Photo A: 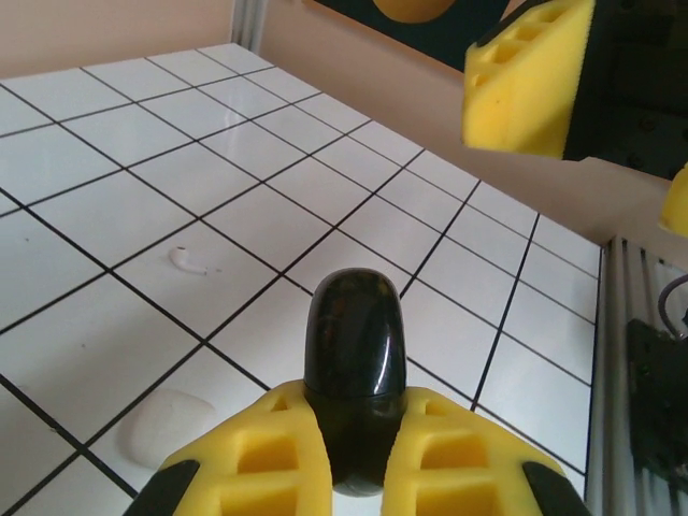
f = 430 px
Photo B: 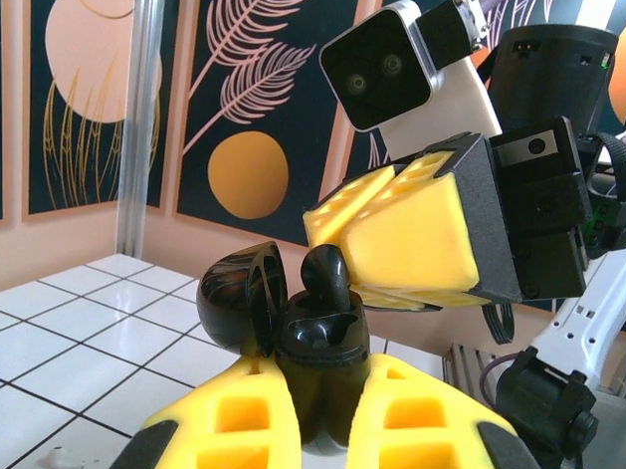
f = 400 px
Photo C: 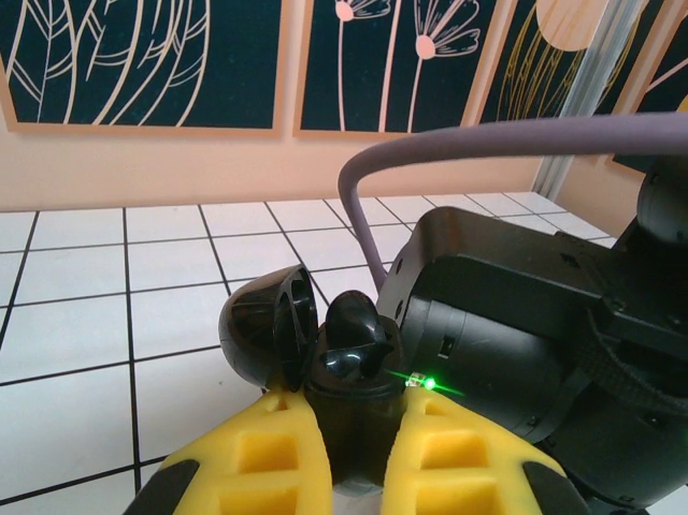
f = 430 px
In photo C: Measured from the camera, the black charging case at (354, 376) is 8.8 centimetres away.
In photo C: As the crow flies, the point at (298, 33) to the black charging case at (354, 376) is 58.6 centimetres.
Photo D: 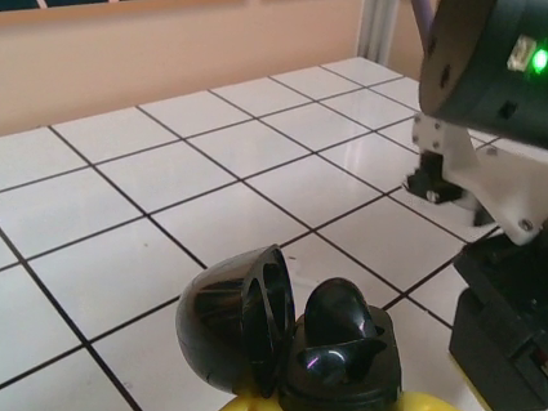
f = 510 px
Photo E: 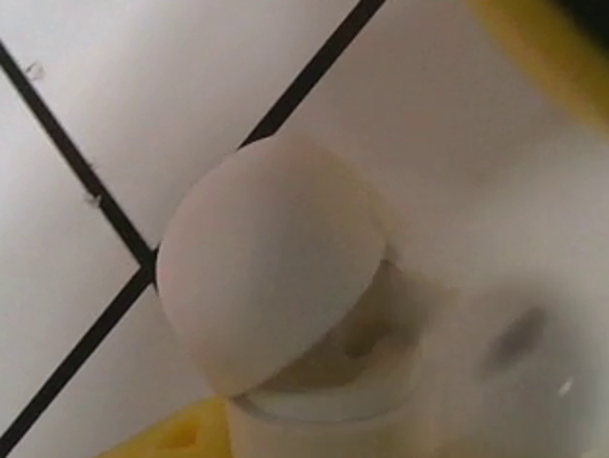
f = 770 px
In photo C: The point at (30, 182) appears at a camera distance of 52.7 centimetres.
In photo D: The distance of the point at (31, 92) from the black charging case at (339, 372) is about 55.0 centimetres.
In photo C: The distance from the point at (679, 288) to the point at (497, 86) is 71.5 centimetres.
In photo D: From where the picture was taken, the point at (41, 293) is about 36.2 centimetres away.
